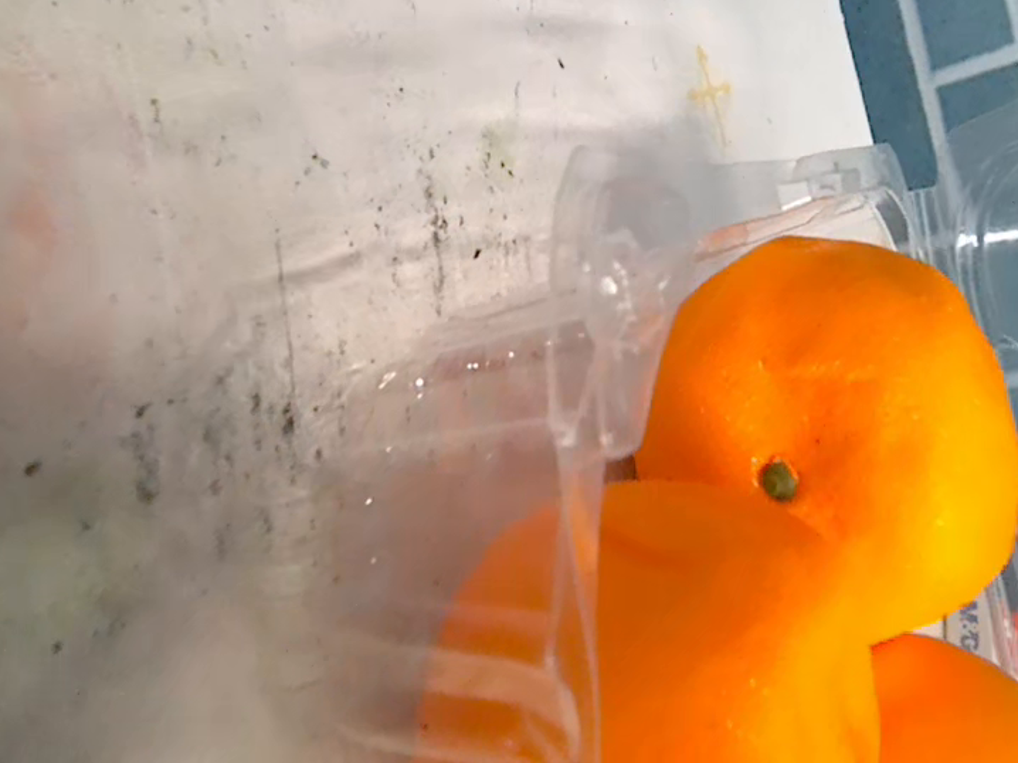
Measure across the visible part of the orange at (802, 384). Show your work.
Actual span ≈ 6.4 cm
Edge pixels: (687, 301), (1014, 536)
Span in the image = √((1014 - 687)² + (536 - 301)²) = 403 px
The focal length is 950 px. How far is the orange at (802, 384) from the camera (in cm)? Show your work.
Depth = focal length × actual span / span in the image = 950 × 6.4 / 403 = 15.1 cm
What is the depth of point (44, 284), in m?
0.116
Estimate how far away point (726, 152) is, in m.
0.259
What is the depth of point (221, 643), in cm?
12.4
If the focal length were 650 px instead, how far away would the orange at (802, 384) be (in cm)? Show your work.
Depth = focal length × actual span / span in the image = 650 × 6.4 / 403 = 10.3 cm
